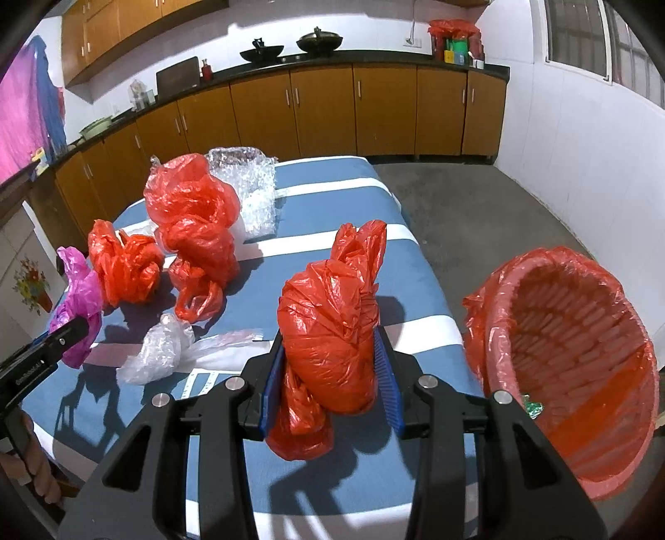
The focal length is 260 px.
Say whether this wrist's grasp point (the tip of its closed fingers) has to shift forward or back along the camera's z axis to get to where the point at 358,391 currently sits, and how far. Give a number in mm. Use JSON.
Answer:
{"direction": "back", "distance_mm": 38}

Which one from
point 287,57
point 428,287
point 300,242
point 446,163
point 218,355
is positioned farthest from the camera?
point 446,163

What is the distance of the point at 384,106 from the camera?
134.6 cm

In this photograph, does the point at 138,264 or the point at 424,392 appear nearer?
the point at 424,392

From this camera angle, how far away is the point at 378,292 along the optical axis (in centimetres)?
21.3

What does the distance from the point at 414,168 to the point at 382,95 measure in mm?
540

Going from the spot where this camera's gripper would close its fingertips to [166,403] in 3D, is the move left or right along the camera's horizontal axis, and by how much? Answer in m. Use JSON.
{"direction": "left", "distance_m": 0.052}

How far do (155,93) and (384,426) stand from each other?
2538 mm

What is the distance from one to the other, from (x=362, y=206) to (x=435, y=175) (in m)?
1.430

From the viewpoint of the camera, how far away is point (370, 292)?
119 millimetres

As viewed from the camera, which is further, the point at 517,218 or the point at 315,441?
the point at 517,218

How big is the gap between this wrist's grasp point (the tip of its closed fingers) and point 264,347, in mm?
78

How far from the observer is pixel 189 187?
0.197 meters

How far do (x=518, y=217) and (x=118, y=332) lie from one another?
160.3 centimetres

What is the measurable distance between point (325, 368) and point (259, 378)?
2.5 cm

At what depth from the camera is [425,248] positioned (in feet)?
3.282

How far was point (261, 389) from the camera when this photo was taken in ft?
0.243

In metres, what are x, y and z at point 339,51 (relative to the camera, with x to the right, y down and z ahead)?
(0.055, -1.665, 1.415)

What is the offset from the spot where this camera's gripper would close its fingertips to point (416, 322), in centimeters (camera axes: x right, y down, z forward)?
(6.3, 0.3, 5.8)

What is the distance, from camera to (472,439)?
11.1 centimetres

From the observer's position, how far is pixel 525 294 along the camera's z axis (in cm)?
22.7

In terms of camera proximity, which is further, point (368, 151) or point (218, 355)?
point (368, 151)

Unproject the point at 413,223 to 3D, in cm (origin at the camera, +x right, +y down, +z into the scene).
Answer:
(37.5, -21.7, 112.9)

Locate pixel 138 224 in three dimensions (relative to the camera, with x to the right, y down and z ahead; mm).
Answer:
(-352, -83, 362)

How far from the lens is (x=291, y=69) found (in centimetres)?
114.4

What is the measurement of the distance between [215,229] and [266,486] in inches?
7.89

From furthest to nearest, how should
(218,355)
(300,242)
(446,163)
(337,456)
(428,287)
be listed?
(446,163), (300,242), (428,287), (218,355), (337,456)
